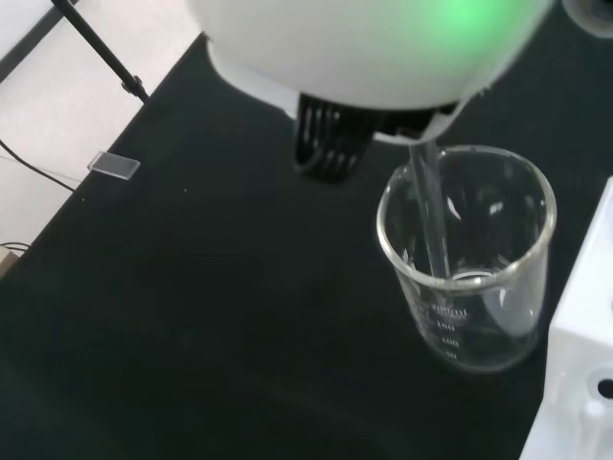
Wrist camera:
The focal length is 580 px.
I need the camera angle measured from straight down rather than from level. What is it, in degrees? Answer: Approx. 39°
